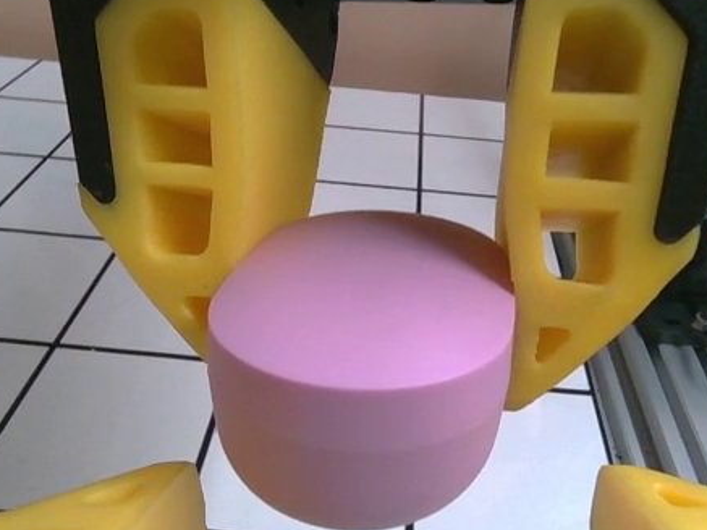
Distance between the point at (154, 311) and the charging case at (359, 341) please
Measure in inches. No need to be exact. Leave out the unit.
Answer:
13
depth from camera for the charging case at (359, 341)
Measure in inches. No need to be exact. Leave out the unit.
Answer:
3
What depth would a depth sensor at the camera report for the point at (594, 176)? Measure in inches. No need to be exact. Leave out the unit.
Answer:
3
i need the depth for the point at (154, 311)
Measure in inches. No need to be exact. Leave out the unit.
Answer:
15
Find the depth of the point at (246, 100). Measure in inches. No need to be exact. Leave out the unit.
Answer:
4
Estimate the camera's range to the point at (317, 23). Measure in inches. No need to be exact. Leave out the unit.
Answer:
5
